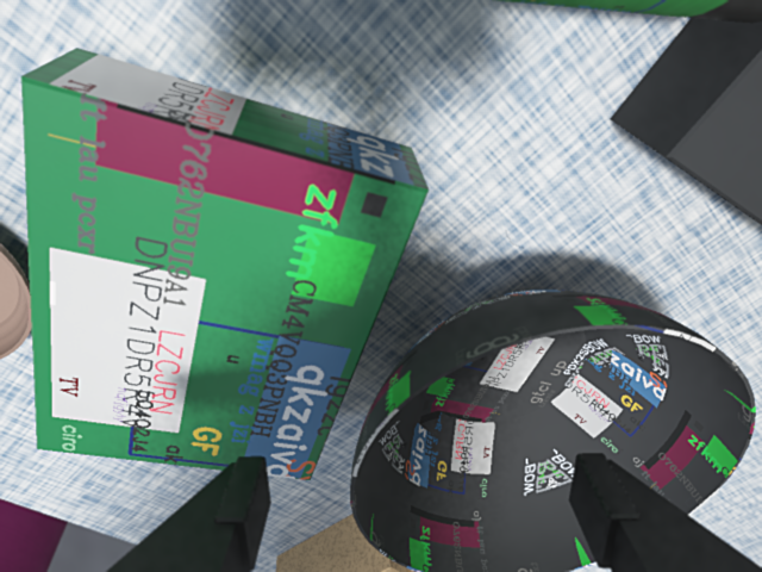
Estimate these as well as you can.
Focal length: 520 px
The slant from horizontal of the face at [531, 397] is 0°.
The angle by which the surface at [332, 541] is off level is 90°.
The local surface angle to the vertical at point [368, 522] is 9°.
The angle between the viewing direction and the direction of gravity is 35°.
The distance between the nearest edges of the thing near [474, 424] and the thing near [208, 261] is 0.3 in.
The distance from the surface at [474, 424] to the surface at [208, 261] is 5.4 in.
